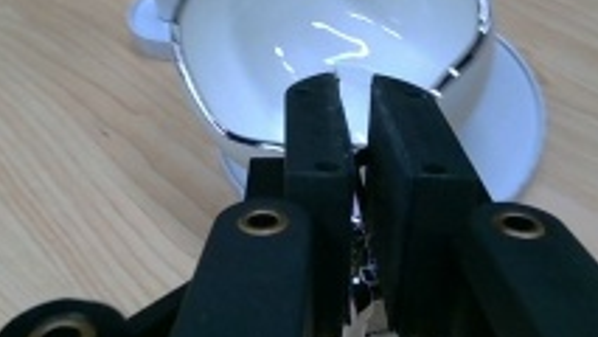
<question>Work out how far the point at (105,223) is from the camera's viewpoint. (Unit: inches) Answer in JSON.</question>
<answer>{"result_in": 12.1}</answer>
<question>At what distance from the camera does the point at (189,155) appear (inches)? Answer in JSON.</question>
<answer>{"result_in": 12.8}</answer>
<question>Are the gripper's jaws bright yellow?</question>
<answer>No, they are black.</answer>
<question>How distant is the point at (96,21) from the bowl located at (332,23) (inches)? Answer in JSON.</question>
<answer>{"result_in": 7.0}</answer>
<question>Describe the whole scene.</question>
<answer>A black two-fingered gripper reaches over a light wood-grain surface. In front of it is a shiny white cup or bowl with a dark metallic-looking rim, with a pale, round saucer-like piece beneath it. Part of another pale object shows at the upper left.</answer>
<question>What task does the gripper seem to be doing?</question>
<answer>Possibly reaching for or handling the dishware</answer>
